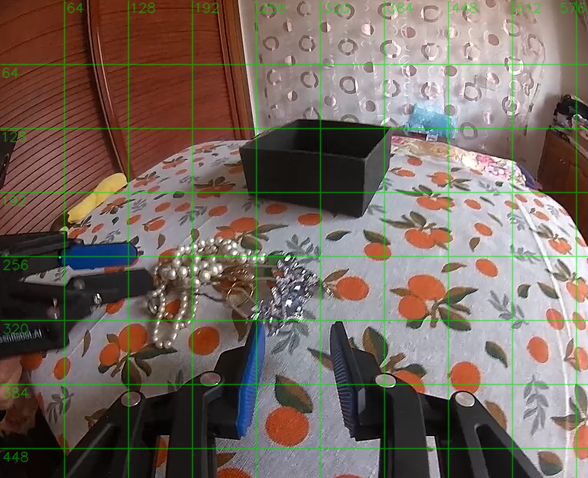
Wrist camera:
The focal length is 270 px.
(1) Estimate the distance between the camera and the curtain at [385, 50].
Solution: It's roughly 1512 millimeters from the lens.
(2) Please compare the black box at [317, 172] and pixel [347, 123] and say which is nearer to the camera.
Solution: Going with the black box at [317, 172].
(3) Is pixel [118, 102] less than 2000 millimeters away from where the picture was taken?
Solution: Yep.
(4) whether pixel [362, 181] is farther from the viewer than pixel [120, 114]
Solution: Nope.
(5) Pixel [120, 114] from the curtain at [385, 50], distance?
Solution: Roughly 1763 millimeters in a straight line.
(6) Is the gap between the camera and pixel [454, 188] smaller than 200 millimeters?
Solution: Nope.
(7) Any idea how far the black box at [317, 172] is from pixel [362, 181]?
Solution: About 41 millimeters.
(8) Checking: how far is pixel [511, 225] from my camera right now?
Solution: 211 millimeters from the camera.
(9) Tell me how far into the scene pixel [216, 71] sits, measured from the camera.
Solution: The camera is 1093 millimeters from pixel [216, 71].
